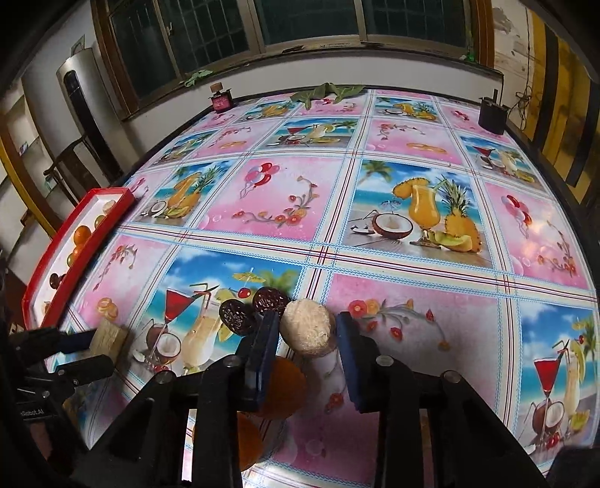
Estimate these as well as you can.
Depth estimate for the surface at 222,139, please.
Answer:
~36.7 centimeters
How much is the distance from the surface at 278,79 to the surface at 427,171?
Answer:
~126.5 centimeters
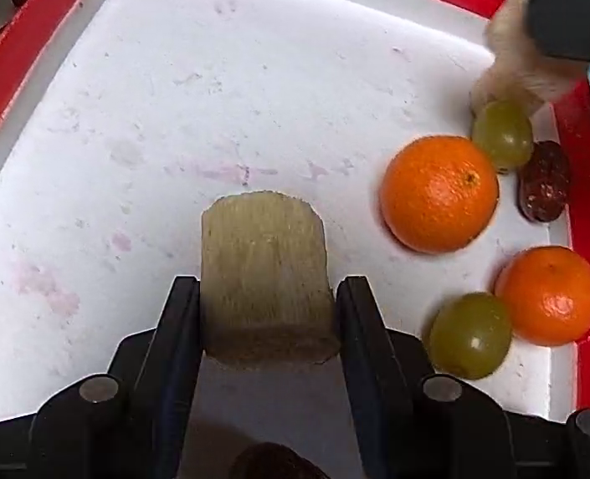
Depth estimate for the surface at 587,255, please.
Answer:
~16.1 centimeters
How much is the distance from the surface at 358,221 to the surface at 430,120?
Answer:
~5.6 centimeters
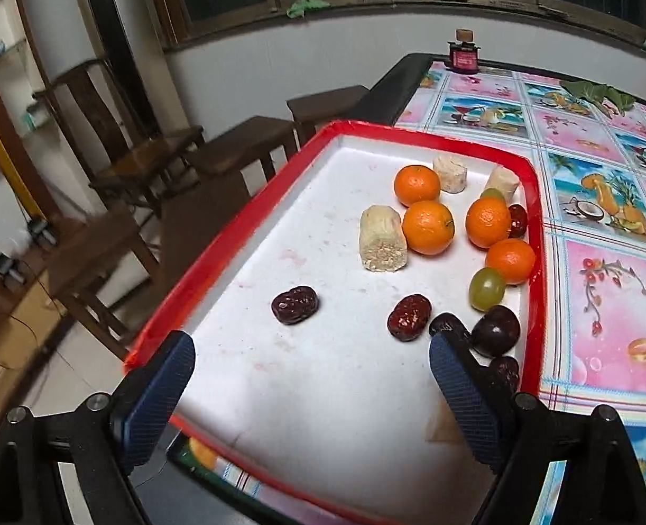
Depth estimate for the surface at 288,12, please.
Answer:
~115.6 centimeters
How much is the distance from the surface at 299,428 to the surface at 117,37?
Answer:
~177.6 centimeters
